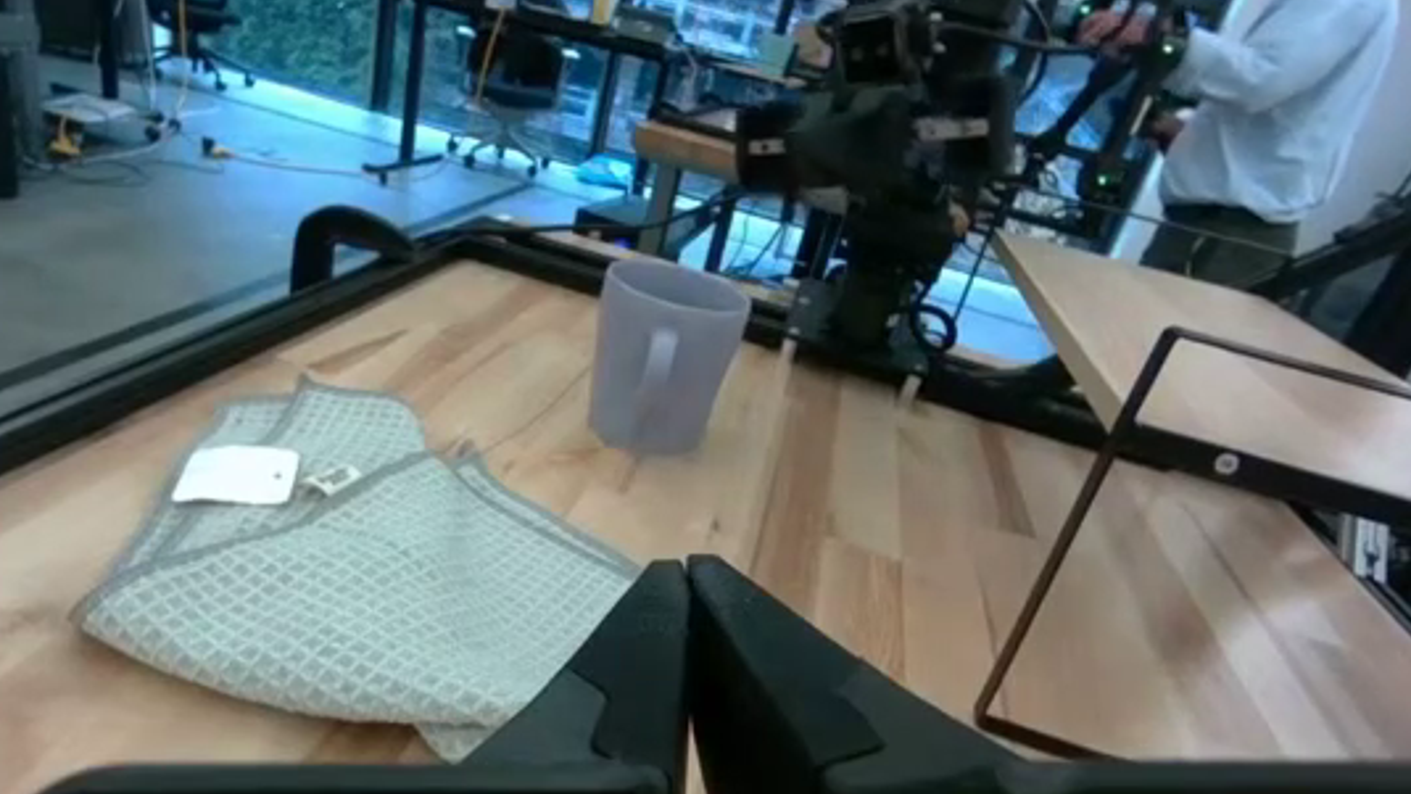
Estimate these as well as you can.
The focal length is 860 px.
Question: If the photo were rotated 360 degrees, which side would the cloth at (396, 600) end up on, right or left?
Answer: Left.

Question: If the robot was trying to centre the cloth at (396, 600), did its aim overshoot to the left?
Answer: No.

